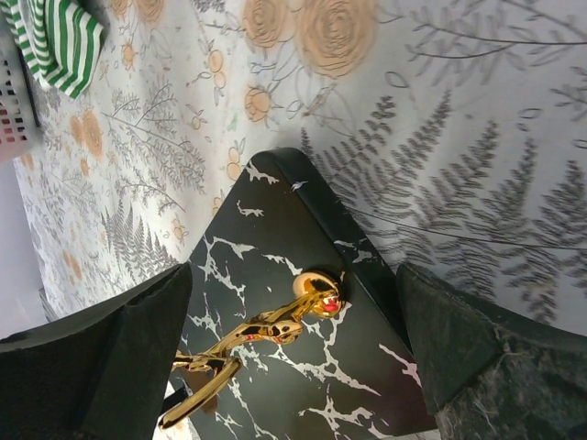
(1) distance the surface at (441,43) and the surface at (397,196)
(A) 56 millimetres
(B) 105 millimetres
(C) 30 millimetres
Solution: (A) 56 millimetres
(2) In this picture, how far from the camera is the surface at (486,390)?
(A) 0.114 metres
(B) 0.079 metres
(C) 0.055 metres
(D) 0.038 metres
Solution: (B) 0.079 metres
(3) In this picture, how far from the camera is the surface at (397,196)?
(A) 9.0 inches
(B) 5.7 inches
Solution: (B) 5.7 inches
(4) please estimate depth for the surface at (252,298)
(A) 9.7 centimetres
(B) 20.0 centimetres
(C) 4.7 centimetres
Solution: (B) 20.0 centimetres
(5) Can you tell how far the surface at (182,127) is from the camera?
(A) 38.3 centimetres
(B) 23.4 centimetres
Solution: (B) 23.4 centimetres
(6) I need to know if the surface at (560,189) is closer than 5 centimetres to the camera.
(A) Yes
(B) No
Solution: (B) No
